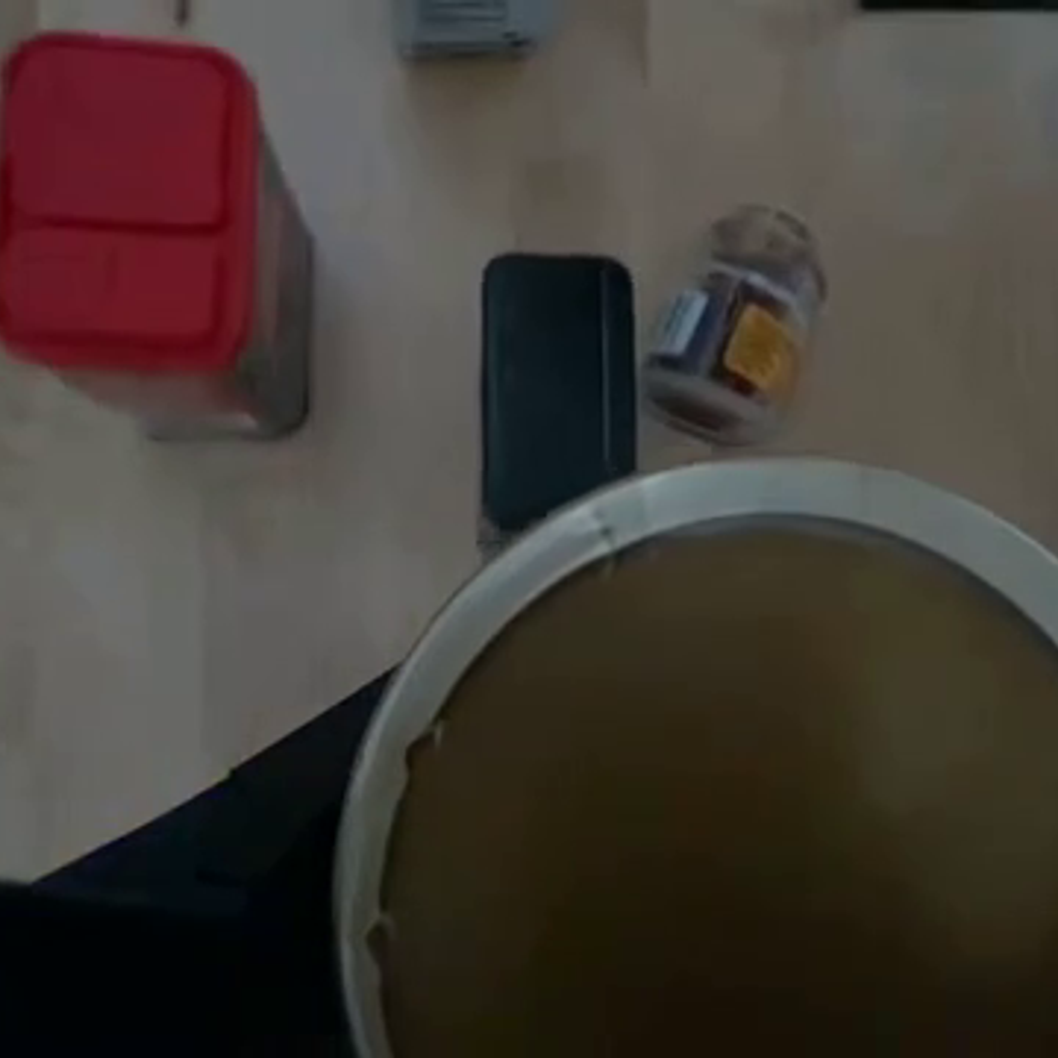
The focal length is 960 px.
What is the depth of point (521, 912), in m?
0.060
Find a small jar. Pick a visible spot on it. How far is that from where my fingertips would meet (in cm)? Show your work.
Where the fingertips would meet: pixel (717, 697), depth: about 10.9 cm
Small jar: pixel (724, 354), depth: about 24.3 cm
Forward = object depth - fingertip depth = 24.3 - 10.9 = 13.4 cm
Right of the fingertips: about 1.5 cm
Down from the fingertips: about -6.4 cm
Straight-line distance = sqrt(forward^2 + right^2 + down^2) = sqrt(13.4^2 + 1.5^2 + (-6.4)^2) = 14.9 cm
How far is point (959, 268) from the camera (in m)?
0.300
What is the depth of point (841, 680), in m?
0.060
